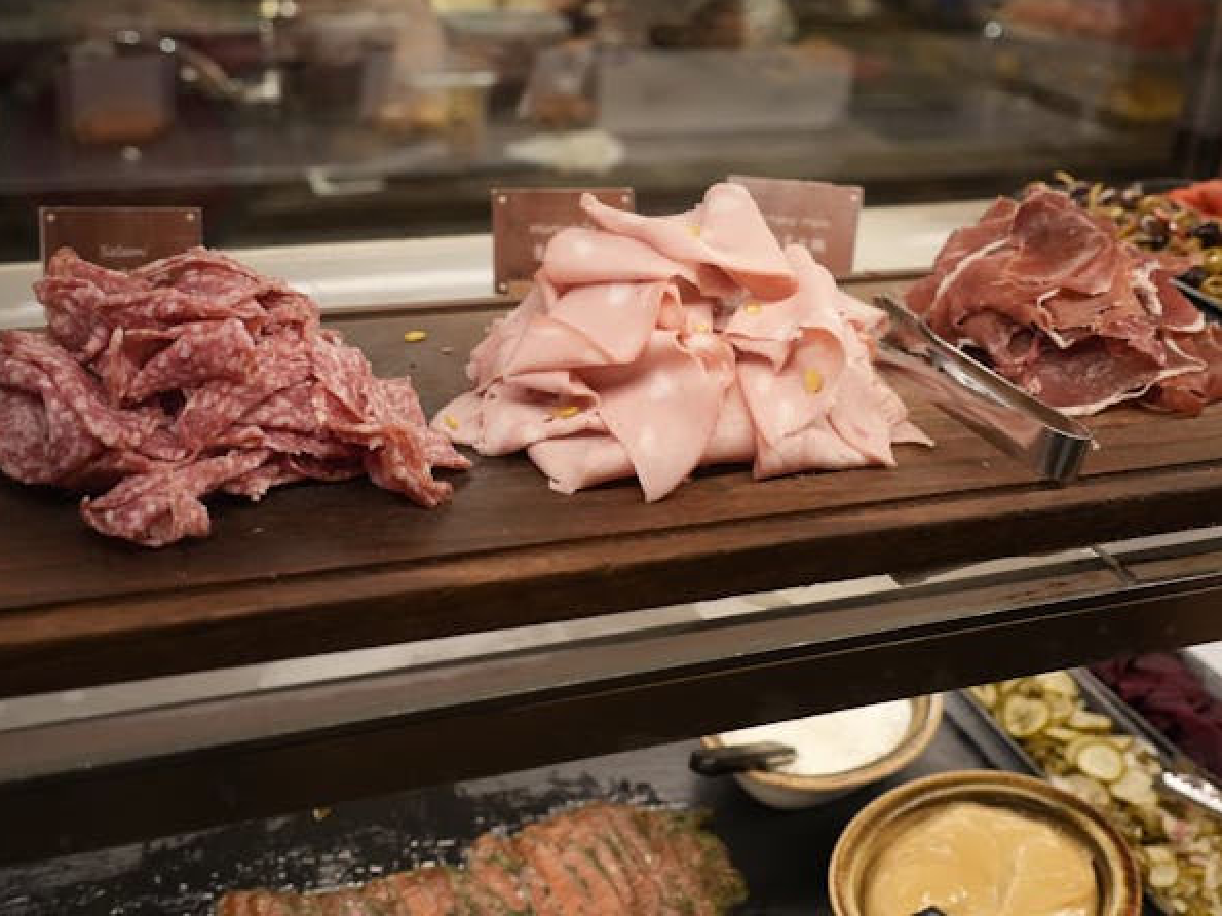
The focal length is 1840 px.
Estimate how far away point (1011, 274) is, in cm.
94.5
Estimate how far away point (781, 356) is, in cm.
84.5
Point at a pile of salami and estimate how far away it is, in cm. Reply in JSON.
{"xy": [192, 395], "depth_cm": 78.6}
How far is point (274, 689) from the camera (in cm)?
71.8
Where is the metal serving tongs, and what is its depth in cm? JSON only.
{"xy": [984, 397], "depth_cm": 86.8}
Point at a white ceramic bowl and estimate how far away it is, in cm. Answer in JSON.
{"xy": [828, 730], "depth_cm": 97.5}
